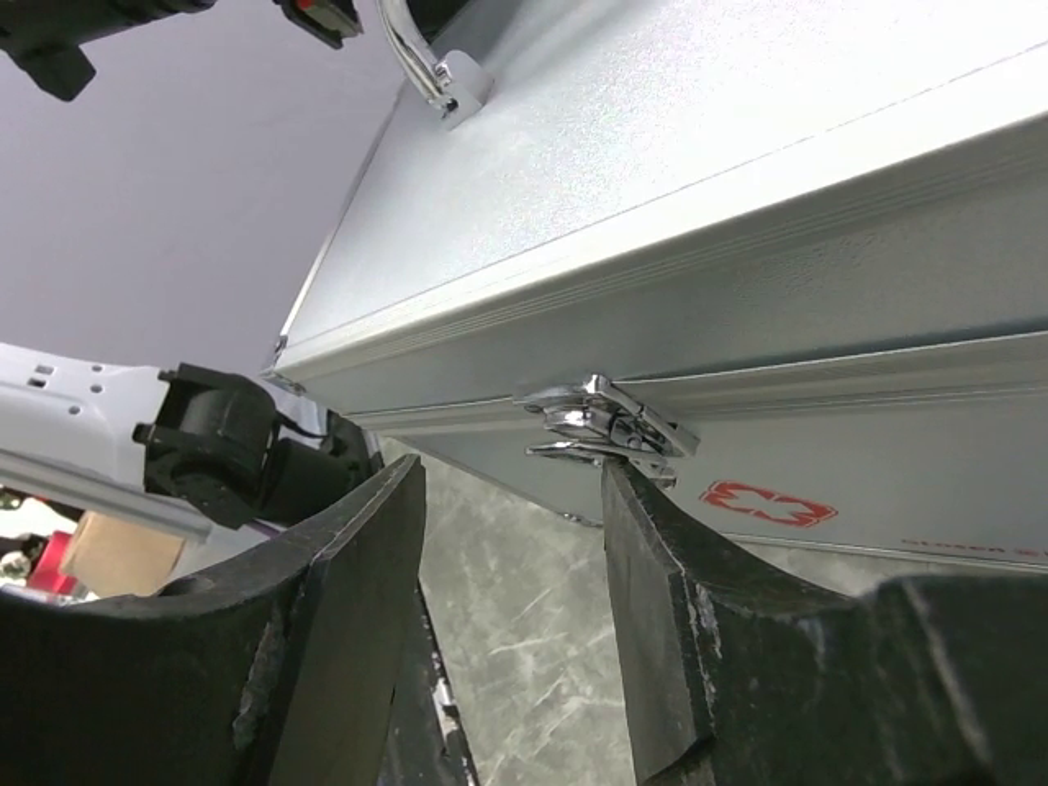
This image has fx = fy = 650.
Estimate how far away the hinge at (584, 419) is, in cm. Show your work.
Physical span ≈ 4.5 cm
Edge pixels: (514, 402), (697, 447)
Span in pixels = √((697 − 514)² + (447 − 402)²) = 188 px
Distance = focal length × physical span ÷ span in pixels = 650 × 4.5 ÷ 188 = 15.6 cm
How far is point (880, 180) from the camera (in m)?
0.067
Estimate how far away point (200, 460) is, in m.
0.400
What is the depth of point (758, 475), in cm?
16.4
